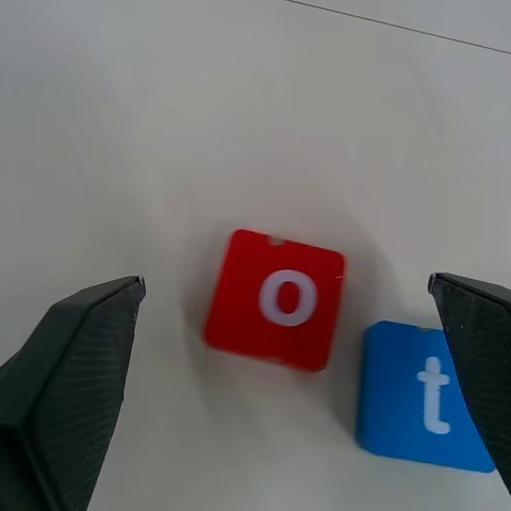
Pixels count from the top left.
<question>Tell me how wide the red block at pixel (276, 303) is.
1. 0.03m
2. 0.02m</question>
<answer>1. 0.03m</answer>
<question>What's the depth to the red block at pixel (276, 303)?
1. 0.06m
2. 0.11m
3. 0.21m
4. 0.03m</question>
<answer>2. 0.11m</answer>
